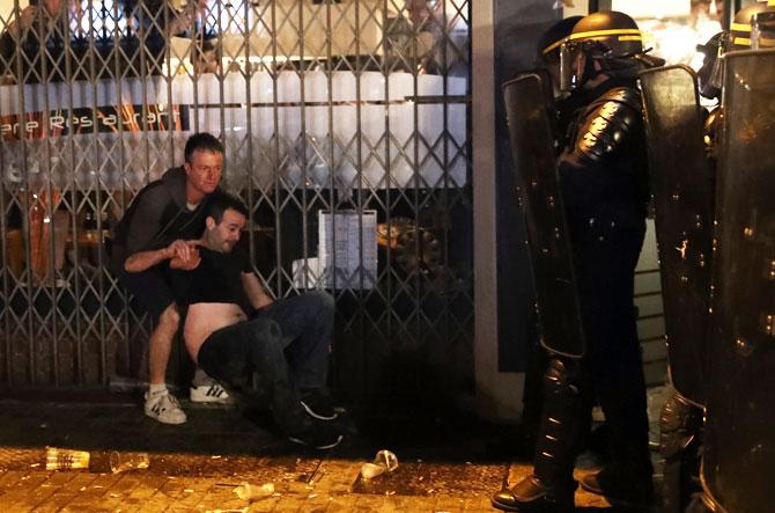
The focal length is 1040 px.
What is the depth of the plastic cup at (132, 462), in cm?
582.8
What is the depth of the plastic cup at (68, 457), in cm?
578.5
